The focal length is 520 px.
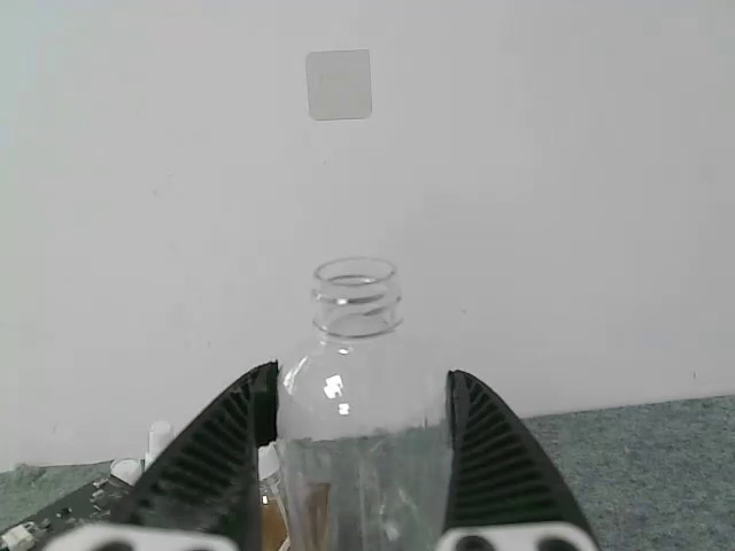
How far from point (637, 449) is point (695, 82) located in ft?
1.254

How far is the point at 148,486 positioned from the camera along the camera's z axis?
8.5cm

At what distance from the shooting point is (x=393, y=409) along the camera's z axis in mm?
119

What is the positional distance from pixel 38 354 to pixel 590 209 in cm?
63.8

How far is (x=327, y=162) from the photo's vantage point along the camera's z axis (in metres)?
0.524

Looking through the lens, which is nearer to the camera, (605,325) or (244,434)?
(244,434)

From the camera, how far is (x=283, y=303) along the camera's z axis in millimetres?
580

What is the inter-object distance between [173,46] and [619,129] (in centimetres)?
43.9

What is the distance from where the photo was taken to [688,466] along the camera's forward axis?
0.526m

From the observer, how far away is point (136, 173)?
52.0 centimetres

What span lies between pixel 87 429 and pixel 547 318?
0.566m

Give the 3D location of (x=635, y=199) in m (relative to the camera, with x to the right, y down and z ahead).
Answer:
(0.274, -0.082, 0.552)

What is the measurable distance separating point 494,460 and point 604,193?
0.517m

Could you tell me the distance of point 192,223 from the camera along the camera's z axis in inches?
21.30

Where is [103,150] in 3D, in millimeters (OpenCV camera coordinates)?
(-269, -123, 511)

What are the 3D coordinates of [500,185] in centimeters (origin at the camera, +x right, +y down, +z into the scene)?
(12.7, -9.5, 54.1)

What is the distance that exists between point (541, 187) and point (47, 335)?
0.568 m

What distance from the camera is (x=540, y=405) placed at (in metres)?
0.639

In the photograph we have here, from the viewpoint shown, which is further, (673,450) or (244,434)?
(673,450)

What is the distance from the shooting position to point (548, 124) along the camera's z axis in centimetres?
52.2

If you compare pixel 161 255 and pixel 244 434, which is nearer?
pixel 244 434
